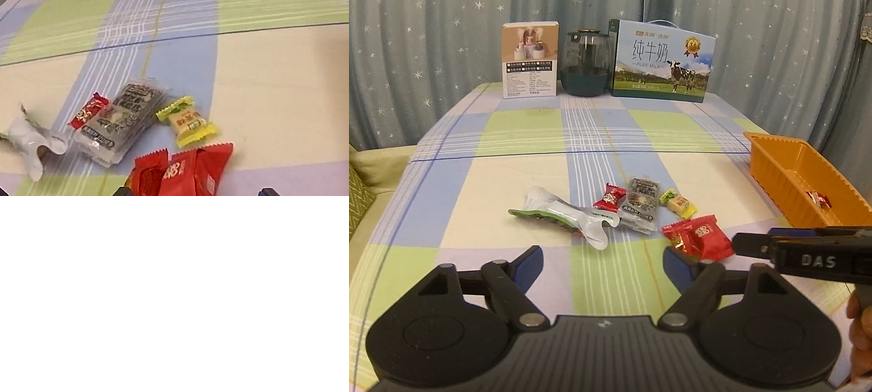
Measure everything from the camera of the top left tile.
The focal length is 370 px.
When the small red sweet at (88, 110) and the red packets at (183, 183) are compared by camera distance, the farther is the small red sweet.
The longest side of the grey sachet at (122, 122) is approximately 3.1 inches.
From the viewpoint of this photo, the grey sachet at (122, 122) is 10.7 inches away.
